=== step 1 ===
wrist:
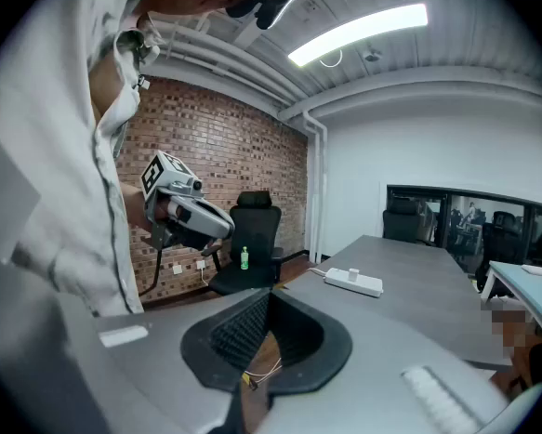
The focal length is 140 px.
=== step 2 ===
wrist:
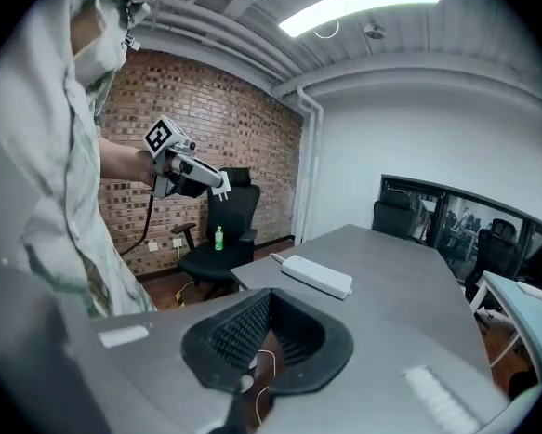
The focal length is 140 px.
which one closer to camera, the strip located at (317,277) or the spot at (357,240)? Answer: The nearer one is the strip located at (317,277).
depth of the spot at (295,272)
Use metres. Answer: Depth: 0.40 meters.
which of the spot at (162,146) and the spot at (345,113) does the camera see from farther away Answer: That's the spot at (345,113).
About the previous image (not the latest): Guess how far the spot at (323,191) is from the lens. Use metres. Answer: It's about 2.03 meters away.
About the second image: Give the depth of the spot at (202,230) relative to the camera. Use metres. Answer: That's 1.45 meters.
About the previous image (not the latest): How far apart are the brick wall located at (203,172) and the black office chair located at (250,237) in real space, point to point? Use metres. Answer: Roughly 0.80 meters in a straight line.
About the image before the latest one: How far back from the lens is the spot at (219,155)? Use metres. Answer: Approximately 1.38 meters.
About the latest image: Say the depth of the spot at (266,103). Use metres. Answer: Looks like 1.60 meters.
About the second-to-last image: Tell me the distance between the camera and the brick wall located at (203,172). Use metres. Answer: Looks like 1.29 meters.
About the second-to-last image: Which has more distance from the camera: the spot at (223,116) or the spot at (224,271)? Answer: the spot at (223,116)
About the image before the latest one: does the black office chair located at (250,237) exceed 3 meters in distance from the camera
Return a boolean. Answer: False
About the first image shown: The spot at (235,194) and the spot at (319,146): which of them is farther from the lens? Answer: I think the spot at (319,146).
